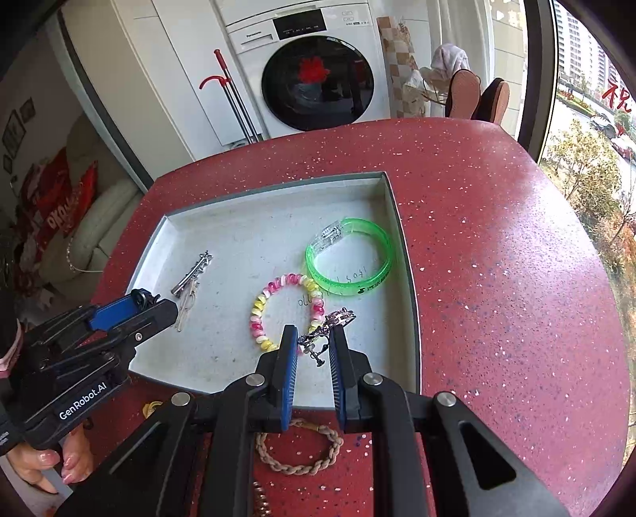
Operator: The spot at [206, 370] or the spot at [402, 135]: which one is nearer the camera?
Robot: the spot at [206, 370]
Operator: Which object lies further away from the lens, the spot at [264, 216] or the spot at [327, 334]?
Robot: the spot at [264, 216]
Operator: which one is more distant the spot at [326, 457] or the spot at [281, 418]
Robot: the spot at [326, 457]
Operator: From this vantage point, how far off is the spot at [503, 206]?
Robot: ~208 millimeters
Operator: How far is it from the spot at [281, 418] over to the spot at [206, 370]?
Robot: ~156 millimeters
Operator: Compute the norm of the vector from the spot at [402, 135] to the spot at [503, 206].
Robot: ~196 millimeters
